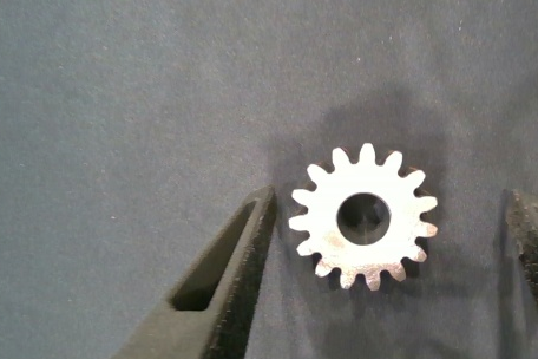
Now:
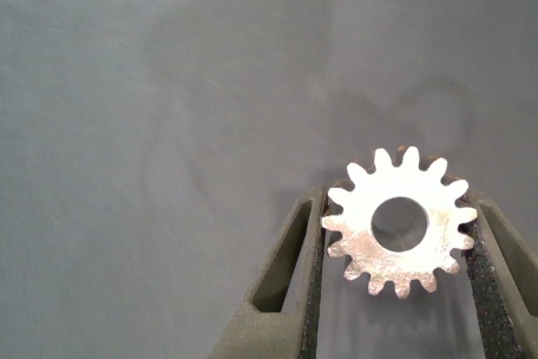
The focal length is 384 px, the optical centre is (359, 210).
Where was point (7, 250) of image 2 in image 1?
[45, 248]
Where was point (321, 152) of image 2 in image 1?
[478, 185]
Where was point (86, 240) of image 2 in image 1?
[145, 251]
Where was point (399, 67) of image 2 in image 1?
out of view
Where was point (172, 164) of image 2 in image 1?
[273, 169]
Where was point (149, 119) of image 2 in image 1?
[250, 102]
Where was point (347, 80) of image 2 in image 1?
[535, 89]
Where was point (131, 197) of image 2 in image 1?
[211, 205]
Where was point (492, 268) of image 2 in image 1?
on the gripper
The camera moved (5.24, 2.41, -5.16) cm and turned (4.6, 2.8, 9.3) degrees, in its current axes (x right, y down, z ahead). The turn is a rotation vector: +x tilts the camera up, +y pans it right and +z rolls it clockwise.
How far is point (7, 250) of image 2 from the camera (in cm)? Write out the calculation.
Match in image 1: (45, 248)
Lens distortion: small
Without the rotation = (45, 248) rotated by (-4.6, -2.8, -9.3) degrees = (20, 337)
Disparity in y = 337 − 250 = 87 px
Pixels from centre = 337 − 210 = 127 px
Depth = (focal length × move down − pixels from centre × move ahead) ÷ disparity = (384 × 2.41 − 127 × (-5.16)) ÷ 87 = (925.44 − (-655.32)) ÷ 87 = 1580.76 ÷ 87 = 18.2 cm
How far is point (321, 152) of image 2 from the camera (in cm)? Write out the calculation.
Match in image 1: (478, 185)
Lens distortion: small
Without the rotation = (478, 185) rotated by (-4.6, -2.8, -9.3) degrees = (454, 199)
Disparity in x = 454 − 321 = 133 px
Pixels from centre = 454 − 359 = 95 px
Depth = (focal length × move right − pixels from centre × move ahead) ÷ disparity = (384 × 5.24 − 95 × (-5.16)) ÷ 133 = (2012.16 − (-490.2)) ÷ 133 = 2502.36 ÷ 133 = 18.8 cm
